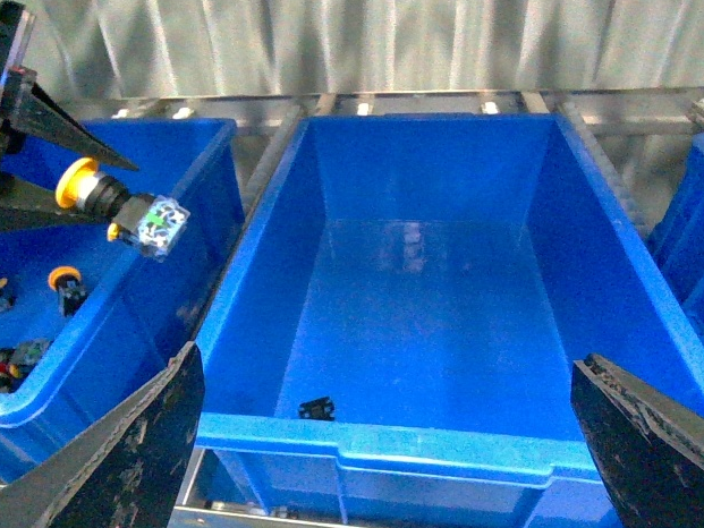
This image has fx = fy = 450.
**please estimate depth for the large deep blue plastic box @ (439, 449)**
258 mm

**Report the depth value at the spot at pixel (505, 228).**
729 mm

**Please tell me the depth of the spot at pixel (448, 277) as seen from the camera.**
641 mm

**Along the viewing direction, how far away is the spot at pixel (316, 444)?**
268 mm

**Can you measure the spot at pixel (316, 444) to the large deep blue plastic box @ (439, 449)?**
72 mm

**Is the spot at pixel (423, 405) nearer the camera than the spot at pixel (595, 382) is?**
Nope

